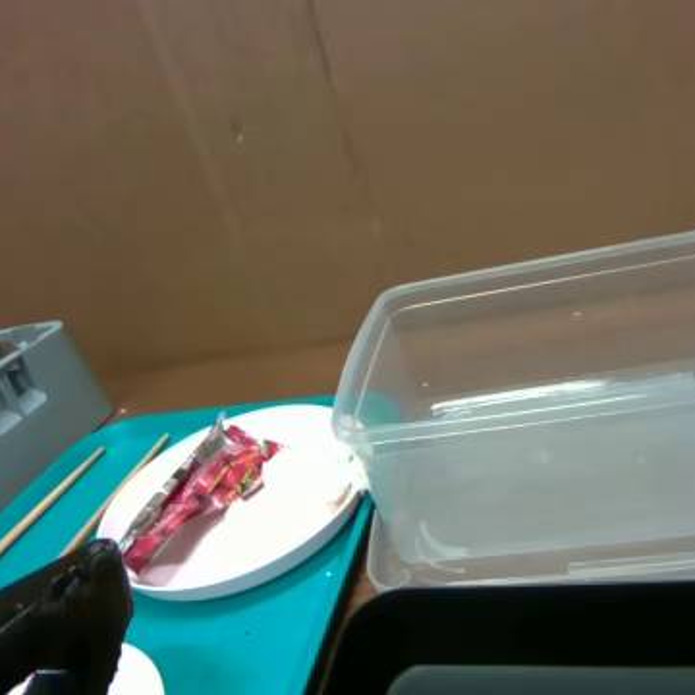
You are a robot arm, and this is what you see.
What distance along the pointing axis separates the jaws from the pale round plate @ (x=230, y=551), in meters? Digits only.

0.226

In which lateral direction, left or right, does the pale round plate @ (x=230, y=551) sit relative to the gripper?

left

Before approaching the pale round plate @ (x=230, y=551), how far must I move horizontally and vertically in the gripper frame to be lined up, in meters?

left 0.122, down 0.205

